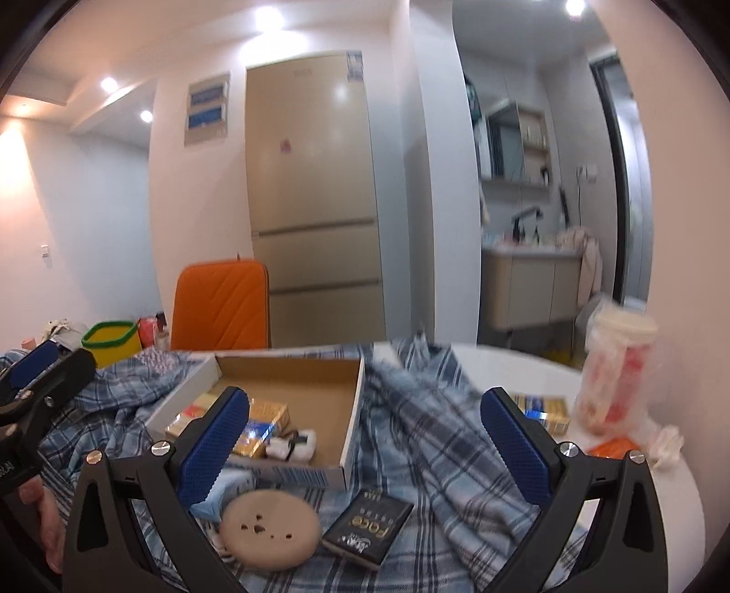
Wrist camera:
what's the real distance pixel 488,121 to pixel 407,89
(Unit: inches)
24.8 inches

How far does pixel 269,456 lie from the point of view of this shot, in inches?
9.6 inches

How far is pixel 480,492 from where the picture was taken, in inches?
6.8 inches

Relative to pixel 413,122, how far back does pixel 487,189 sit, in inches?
14.0 inches

